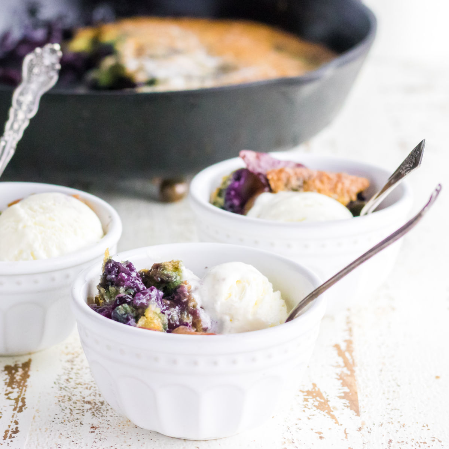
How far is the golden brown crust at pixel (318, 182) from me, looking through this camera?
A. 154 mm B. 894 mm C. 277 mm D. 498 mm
D
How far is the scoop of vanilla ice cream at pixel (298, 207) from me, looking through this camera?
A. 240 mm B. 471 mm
B
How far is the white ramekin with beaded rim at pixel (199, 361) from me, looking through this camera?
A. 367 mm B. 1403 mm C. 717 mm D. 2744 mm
A
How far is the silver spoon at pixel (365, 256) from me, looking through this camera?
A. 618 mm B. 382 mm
B
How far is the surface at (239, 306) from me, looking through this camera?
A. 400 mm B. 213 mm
A
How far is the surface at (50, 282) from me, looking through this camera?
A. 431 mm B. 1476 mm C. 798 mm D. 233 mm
A
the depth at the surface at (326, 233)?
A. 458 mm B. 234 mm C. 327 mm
A
